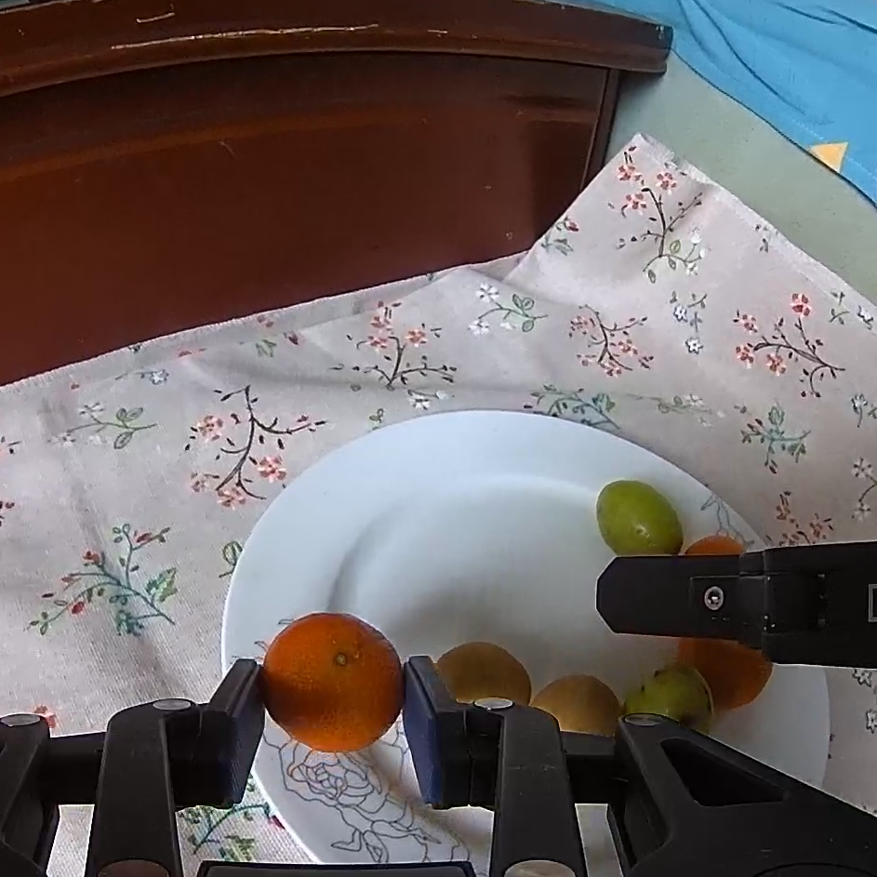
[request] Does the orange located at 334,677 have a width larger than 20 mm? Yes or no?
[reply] yes
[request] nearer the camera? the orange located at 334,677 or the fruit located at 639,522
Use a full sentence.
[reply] Of the orange located at 334,677 and the fruit located at 639,522, the camera is closer to the orange.
